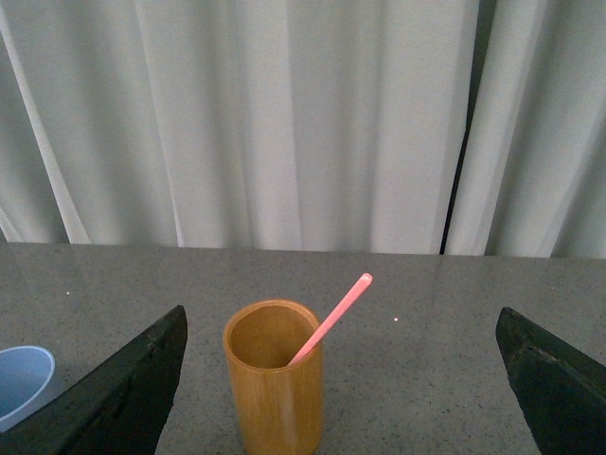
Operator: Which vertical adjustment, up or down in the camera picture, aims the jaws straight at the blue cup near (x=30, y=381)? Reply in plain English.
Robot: Down, in the camera frame.
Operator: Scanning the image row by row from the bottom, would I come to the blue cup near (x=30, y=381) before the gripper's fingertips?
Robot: Yes.
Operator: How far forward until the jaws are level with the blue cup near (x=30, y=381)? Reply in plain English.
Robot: Estimated 5.8 inches.
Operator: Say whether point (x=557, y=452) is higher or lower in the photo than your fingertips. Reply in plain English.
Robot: Point (x=557, y=452) is lower in the photo.
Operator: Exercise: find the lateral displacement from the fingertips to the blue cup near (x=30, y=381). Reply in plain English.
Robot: 10.1 inches left or so.
